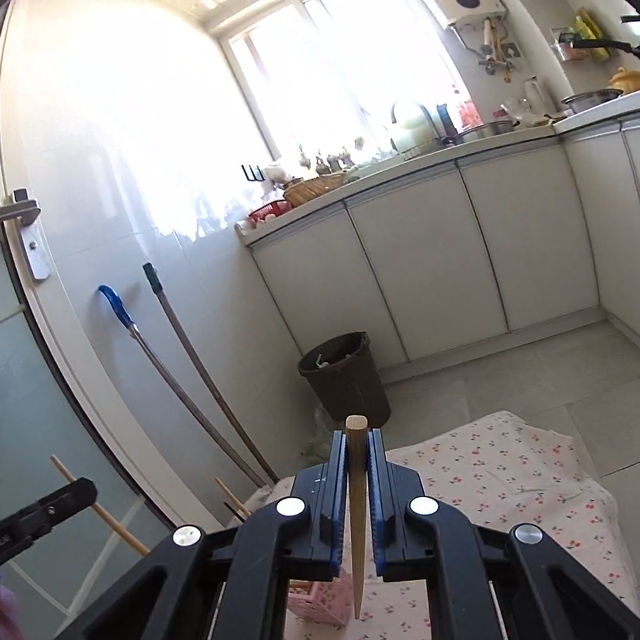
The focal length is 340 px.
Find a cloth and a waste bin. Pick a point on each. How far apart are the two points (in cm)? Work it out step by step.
Cloth: pixel (507, 472), depth ≈ 44.7 cm
Waste bin: pixel (341, 371), depth ≈ 102.8 cm
Gap across the image ≈ 30.5 cm
Depth gap = 102.8 - 44.7 = 58.1 cm
Total distance = sqrt(gap across the image^2 + depth gap^2) = sqrt(30.5^2 + 58.1^2) = 65.6 cm
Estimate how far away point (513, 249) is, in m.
1.023
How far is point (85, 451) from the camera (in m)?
0.375
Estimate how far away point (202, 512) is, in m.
0.542
